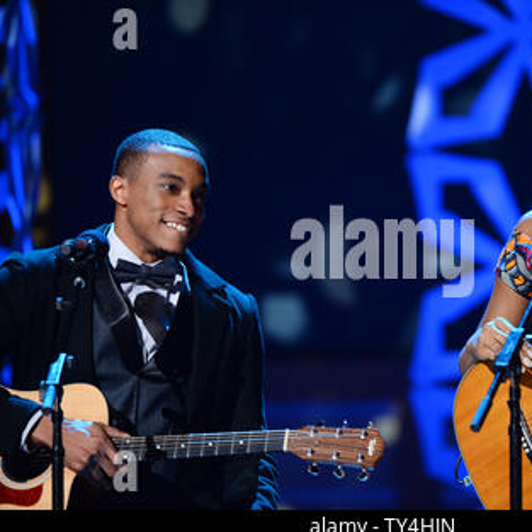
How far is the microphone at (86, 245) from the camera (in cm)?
591.4
